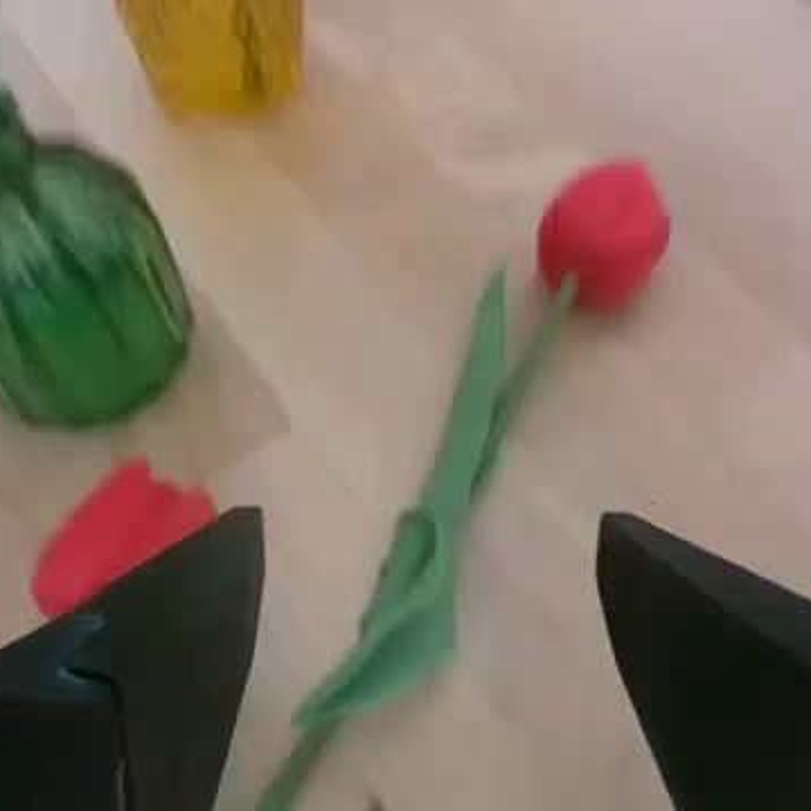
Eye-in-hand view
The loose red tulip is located 0.12 meters from the end effector's fingertips.
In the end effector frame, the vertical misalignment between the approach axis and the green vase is 0.03 meters up.
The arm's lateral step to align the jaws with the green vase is 0.08 meters to the left.
